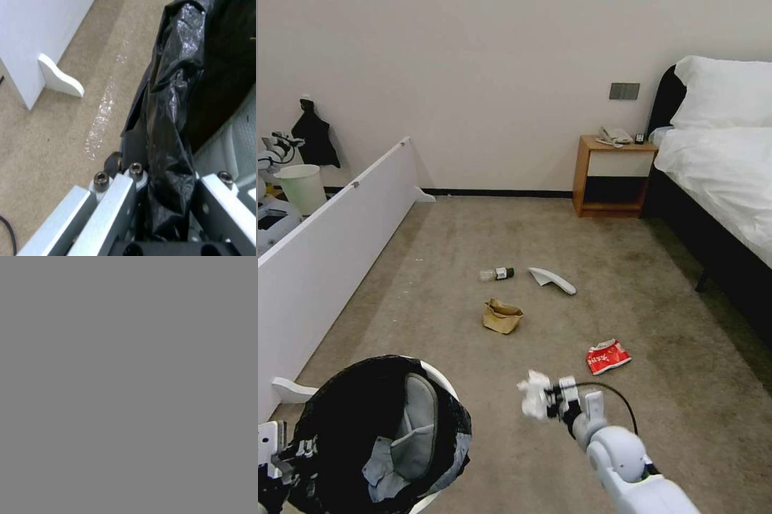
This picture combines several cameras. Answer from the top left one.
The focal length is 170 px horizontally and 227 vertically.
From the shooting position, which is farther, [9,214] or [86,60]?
[86,60]

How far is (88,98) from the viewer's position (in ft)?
2.094

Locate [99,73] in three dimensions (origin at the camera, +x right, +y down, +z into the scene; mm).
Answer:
(-114, -161, 690)

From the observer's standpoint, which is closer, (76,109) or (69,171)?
(69,171)

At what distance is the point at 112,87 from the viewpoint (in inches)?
26.22

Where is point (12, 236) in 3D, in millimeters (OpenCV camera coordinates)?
(-294, 206, 445)

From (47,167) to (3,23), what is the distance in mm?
303

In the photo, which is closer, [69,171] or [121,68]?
[69,171]

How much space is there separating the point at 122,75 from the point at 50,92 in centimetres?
27.1

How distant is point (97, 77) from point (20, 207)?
1.338ft

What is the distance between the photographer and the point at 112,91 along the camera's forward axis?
25.83 inches

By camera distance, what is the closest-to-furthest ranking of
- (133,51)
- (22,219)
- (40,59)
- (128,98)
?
(22,219) → (40,59) → (128,98) → (133,51)

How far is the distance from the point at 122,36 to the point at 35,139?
0.488 metres

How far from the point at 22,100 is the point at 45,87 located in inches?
4.34

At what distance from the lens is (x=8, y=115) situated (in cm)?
59.6

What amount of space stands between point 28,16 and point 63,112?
0.773 ft

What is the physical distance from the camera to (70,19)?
0.696 meters

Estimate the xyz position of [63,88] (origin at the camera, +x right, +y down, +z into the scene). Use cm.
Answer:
(-22.9, -10.6, 62.4)

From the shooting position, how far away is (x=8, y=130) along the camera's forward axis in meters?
0.573

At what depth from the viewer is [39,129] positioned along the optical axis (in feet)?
1.896

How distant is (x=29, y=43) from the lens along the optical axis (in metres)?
0.518

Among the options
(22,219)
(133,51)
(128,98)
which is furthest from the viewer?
(133,51)

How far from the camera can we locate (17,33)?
0.474 metres
